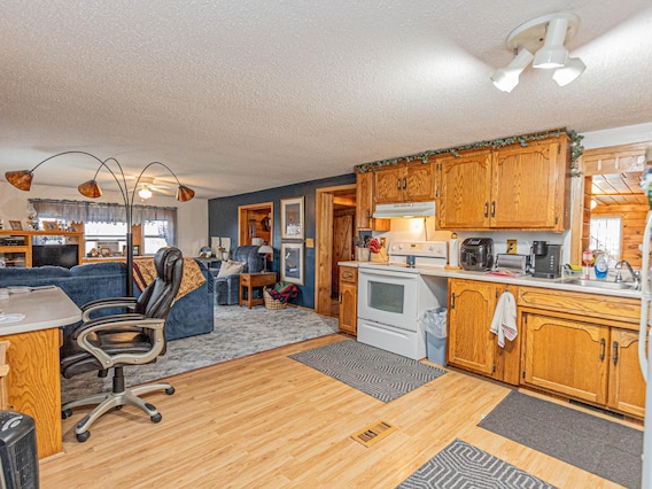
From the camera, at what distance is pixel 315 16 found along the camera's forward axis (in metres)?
1.46

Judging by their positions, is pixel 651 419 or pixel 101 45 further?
pixel 101 45

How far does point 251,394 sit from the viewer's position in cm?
274

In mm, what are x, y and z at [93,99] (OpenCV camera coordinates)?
(-1595, -996, 2356)

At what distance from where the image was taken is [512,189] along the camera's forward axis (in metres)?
3.23

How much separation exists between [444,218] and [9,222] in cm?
731

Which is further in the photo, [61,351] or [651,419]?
[61,351]

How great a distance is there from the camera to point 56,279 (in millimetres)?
3269

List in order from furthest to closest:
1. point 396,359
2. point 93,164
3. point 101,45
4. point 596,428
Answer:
point 93,164, point 396,359, point 596,428, point 101,45

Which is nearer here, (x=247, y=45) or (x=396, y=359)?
(x=247, y=45)

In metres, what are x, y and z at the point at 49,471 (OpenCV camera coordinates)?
(-1.46, 1.20, 1.81)

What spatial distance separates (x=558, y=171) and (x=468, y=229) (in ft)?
2.91

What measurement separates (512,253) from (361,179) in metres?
1.97

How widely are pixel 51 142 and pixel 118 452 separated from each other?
310cm

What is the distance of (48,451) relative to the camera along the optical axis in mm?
1921

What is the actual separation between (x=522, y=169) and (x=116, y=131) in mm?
3653

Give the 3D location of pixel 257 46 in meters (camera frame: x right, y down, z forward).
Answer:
(-0.33, -0.96, 1.69)

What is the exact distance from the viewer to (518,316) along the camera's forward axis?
2935 mm

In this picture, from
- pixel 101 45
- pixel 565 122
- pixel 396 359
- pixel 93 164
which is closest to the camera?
pixel 101 45

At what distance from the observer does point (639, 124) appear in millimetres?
2846

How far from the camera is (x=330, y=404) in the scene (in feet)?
8.57

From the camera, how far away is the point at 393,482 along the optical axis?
5.93 ft

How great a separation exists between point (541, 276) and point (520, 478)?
174 centimetres
